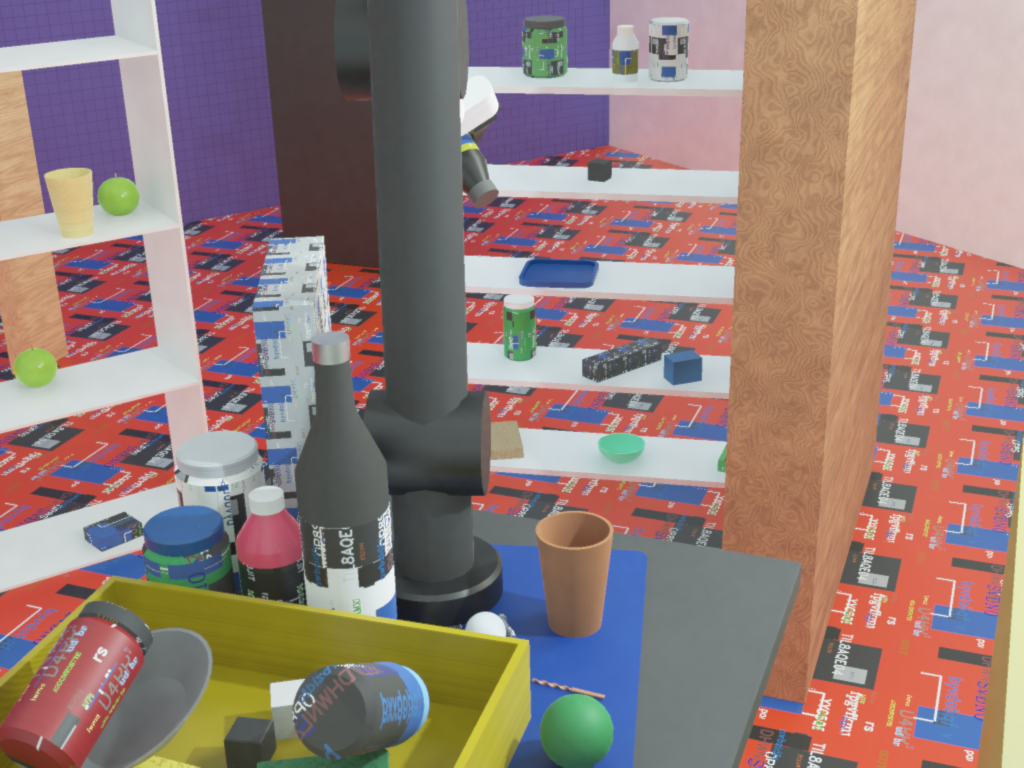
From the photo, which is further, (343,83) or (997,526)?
(997,526)

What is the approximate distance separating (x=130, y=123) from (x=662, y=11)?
3023 mm

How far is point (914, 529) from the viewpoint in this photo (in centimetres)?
259.4

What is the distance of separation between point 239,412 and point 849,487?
4.865ft

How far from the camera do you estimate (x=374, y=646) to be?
1.11 metres

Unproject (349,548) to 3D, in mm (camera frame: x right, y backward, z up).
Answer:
(-133, -1096, -134)

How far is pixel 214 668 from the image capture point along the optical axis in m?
1.17

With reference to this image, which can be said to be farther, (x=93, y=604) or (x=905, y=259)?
(x=905, y=259)

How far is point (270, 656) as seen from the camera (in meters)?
1.15

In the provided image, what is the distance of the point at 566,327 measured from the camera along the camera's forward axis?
364.2cm

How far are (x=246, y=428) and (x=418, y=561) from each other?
1.95 m

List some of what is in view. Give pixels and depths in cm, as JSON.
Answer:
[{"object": "ball", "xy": [576, 731], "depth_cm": 100.7}, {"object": "cup", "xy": [574, 570], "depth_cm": 116.4}]

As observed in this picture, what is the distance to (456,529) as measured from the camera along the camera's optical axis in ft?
3.98

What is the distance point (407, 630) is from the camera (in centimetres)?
109.1

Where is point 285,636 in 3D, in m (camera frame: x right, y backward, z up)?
(-0.191, -1.133, -0.213)

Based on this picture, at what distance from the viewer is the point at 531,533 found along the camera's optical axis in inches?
54.25

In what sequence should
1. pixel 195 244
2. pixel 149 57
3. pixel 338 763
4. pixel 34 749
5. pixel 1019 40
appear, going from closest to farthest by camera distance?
pixel 34 749 < pixel 338 763 < pixel 149 57 < pixel 1019 40 < pixel 195 244

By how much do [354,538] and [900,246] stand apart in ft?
11.35
